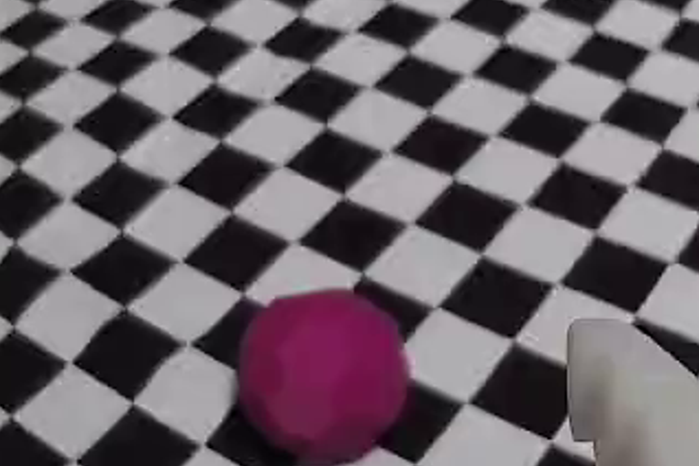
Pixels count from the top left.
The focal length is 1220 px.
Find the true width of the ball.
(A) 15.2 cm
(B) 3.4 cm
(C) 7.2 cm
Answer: (B)
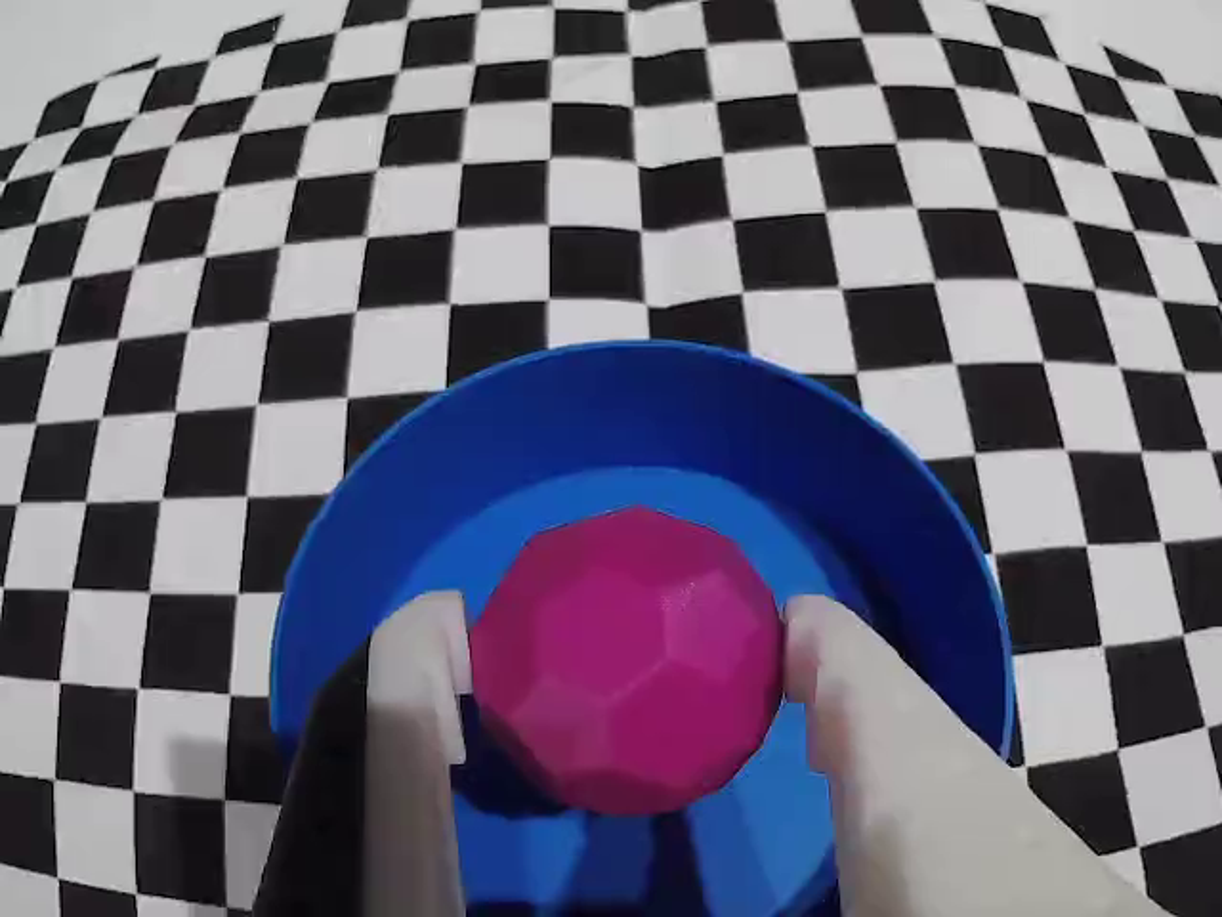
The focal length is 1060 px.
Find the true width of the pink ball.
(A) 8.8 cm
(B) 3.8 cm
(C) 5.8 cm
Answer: (B)
